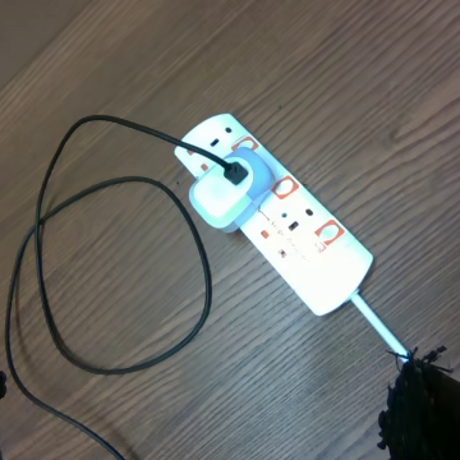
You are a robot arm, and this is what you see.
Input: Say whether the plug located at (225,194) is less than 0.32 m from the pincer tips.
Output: Yes
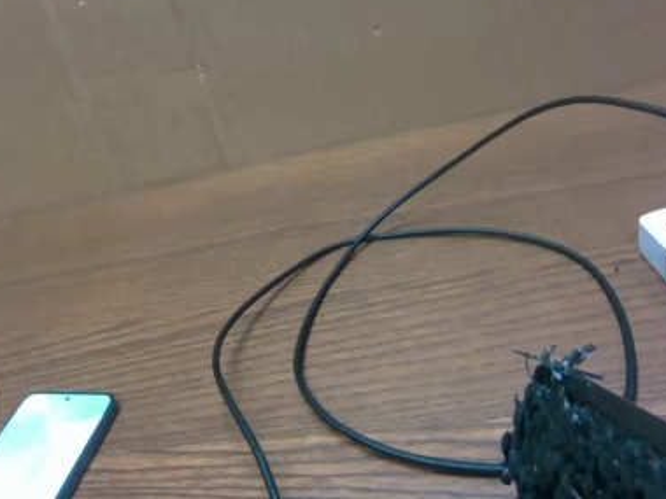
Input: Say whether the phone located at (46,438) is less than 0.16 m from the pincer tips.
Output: No
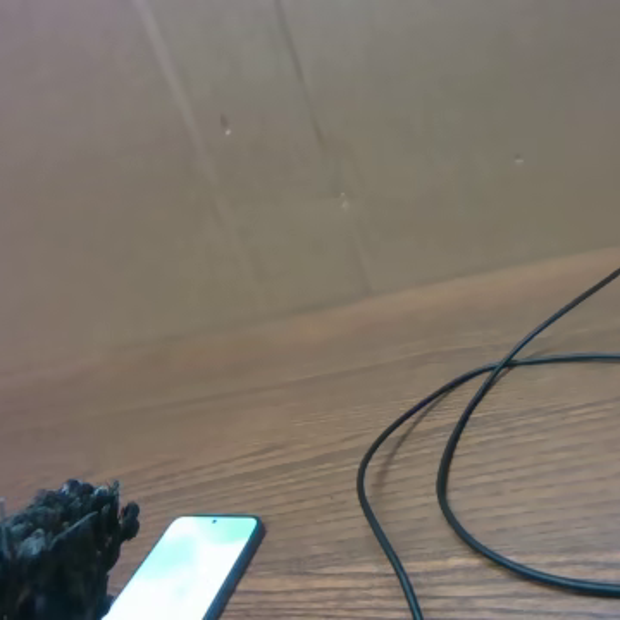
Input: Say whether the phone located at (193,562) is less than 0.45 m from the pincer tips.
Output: Yes
